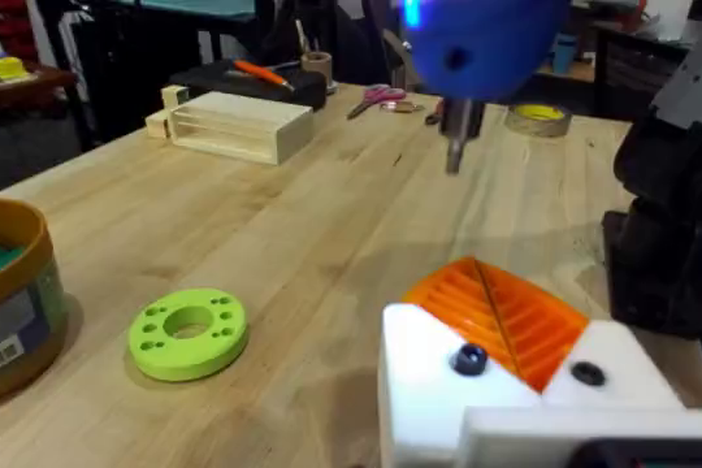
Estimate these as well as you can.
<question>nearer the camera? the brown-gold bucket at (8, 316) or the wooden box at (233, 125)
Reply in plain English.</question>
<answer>In the depth comparison of the brown-gold bucket at (8, 316) and the wooden box at (233, 125), the closer one is the brown-gold bucket.</answer>
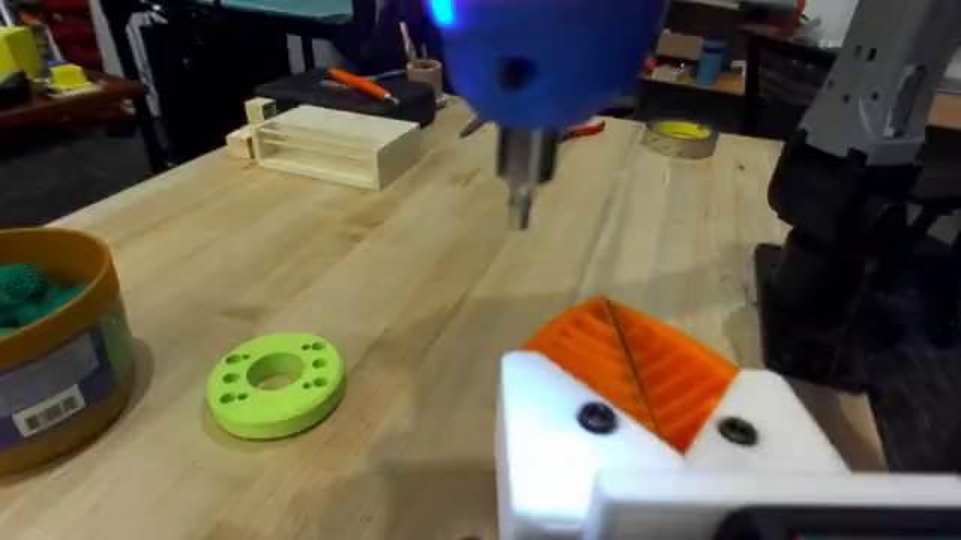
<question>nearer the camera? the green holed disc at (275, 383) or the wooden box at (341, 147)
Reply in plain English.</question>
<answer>In the depth comparison of the green holed disc at (275, 383) and the wooden box at (341, 147), the closer one is the green holed disc.</answer>
